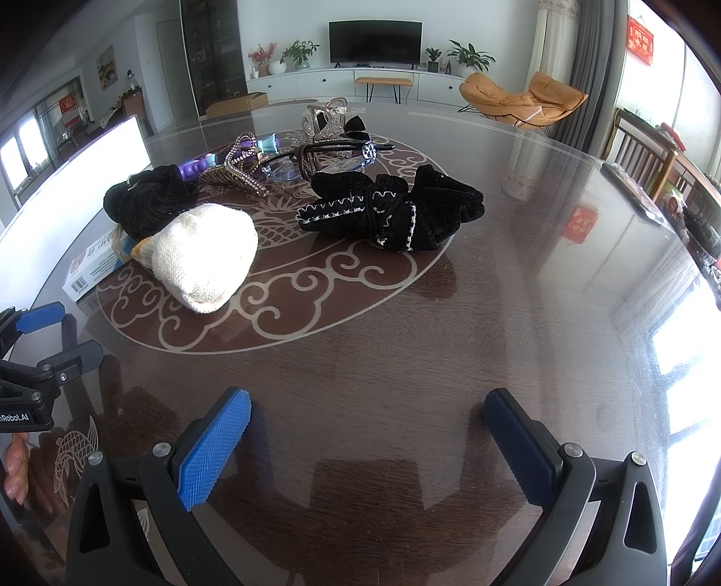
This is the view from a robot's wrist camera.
| the glittery bow clip at (334,129)-the cream pouch at (203,257) closer to camera | The cream pouch. |
| lens-to-spot at pixel (253,243) distance | 143 mm. |
| camera-to-purple toy at (203,165) distance | 223 mm. |
| estimated depth of the spot at pixel (494,528) | 80 mm. |
| the spot at pixel (406,329) observed depth | 138 mm. |
| range to the spot at pixel (241,179) | 203 mm. |
